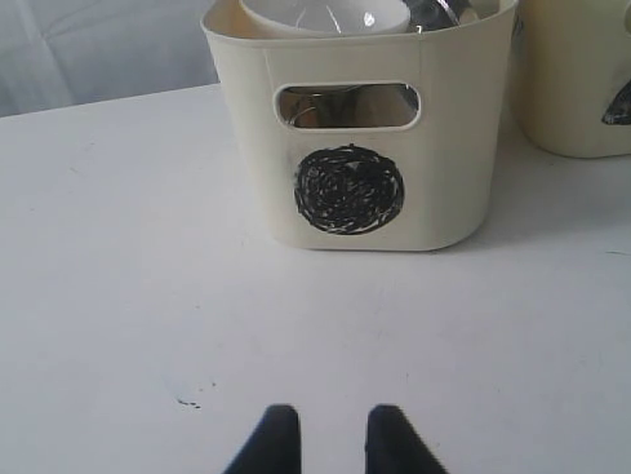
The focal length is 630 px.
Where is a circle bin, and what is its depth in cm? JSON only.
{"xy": [396, 177], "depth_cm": 38.6}
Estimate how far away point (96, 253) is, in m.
0.481
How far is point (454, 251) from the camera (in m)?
0.437
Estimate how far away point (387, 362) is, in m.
0.361
